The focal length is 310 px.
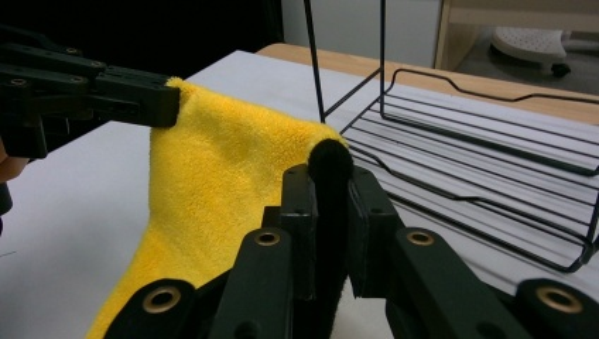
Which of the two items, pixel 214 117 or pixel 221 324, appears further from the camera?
pixel 214 117

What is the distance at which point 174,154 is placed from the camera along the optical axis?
177mm

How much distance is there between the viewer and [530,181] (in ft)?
0.86

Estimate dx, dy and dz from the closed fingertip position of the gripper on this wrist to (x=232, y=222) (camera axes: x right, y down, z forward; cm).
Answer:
(-4.5, 2.2, 5.5)

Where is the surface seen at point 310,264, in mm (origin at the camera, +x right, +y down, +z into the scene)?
(3, 24, 76)

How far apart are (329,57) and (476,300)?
1.790ft

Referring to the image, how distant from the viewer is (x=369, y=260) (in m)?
0.08

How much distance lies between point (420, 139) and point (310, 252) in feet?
0.93

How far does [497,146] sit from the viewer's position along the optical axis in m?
0.30

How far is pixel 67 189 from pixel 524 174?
0.48 m

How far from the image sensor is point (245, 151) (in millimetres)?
159

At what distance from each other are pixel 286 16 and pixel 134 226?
5.271 ft

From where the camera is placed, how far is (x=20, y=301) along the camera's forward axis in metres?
0.25

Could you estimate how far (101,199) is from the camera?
33.4cm

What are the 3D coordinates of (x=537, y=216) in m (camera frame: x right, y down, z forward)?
(0.186, 0.037, 0.237)

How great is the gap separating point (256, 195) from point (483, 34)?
86.03 inches

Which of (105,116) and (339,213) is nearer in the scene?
(339,213)

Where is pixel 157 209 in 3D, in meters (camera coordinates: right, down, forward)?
(-0.087, 0.025, 0.187)

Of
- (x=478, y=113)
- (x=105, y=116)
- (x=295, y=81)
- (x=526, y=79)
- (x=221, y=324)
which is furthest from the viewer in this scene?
(x=526, y=79)

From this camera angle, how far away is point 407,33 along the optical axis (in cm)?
137.5

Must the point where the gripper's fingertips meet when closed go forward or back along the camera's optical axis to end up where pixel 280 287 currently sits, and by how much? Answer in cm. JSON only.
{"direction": "back", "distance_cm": 5.9}

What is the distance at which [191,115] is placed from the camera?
0.17m

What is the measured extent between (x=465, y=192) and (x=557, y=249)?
7.2cm

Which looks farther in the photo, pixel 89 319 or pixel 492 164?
pixel 492 164

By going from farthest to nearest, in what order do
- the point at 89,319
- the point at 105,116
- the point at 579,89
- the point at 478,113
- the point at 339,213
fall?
the point at 579,89, the point at 478,113, the point at 89,319, the point at 105,116, the point at 339,213

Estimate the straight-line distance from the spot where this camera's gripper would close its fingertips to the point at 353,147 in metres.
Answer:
0.23

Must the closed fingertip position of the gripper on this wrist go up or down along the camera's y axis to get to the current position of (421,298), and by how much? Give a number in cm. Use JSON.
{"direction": "down", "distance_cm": 1.7}
